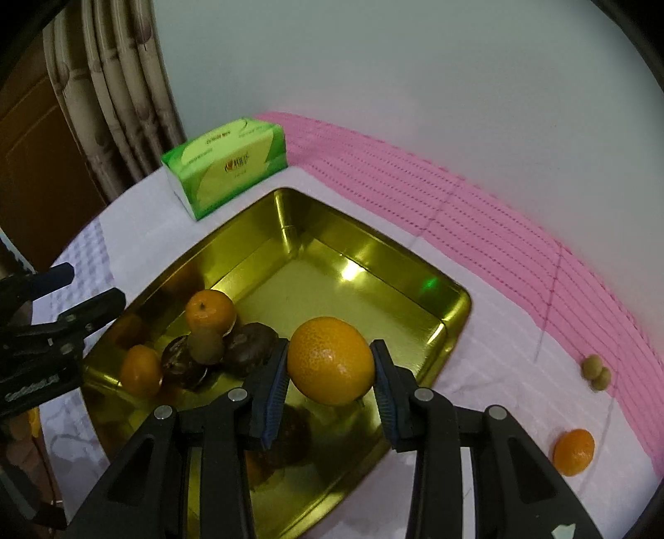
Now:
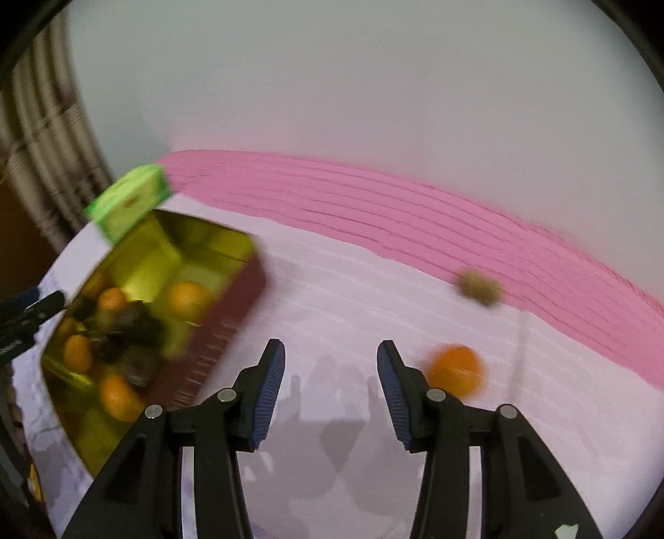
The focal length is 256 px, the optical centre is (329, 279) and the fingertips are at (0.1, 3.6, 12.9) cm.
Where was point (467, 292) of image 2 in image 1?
[588, 376]
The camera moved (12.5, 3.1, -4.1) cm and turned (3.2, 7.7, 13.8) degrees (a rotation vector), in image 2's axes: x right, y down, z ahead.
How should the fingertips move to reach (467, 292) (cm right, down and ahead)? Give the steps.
Same point in image 1: (588, 376)
Lens distortion: too large to triangulate
Depth ≈ 20.5 cm
Right of the camera ≈ 12.4 cm
Down from the camera ≈ 1.1 cm
Offset = (right, down, depth) - fingertips = (12.4, 1.1, 20.5) - (0.1, 3.6, 12.9) = (12.3, -2.5, 7.6) cm
Would closing now pinch that exact spot? no
